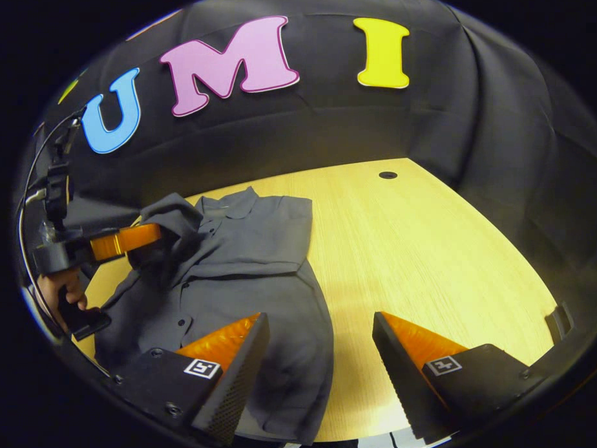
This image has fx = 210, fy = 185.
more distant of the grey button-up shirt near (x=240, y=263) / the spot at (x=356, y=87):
spot at (x=356, y=87)
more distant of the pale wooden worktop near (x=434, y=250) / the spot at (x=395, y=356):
pale wooden worktop near (x=434, y=250)
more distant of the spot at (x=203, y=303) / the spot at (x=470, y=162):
spot at (x=470, y=162)
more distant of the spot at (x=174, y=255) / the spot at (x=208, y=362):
spot at (x=174, y=255)
